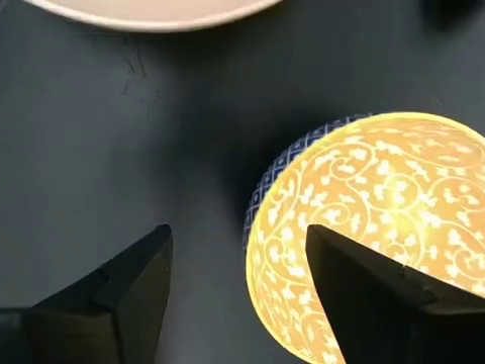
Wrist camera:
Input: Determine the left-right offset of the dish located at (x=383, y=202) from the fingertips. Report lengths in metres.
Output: Right 0.084m.
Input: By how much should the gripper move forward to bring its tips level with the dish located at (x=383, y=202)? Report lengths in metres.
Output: 0.069m.
